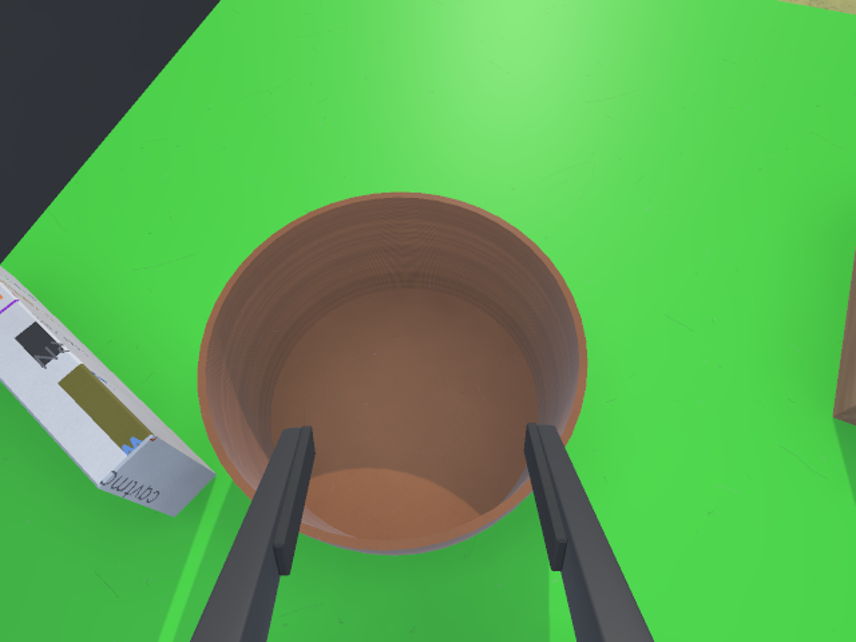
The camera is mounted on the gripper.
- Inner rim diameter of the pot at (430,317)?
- 12cm
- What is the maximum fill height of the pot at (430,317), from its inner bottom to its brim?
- 6cm
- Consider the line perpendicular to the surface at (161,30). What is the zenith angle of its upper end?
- 90°
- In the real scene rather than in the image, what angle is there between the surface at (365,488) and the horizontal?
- 0°
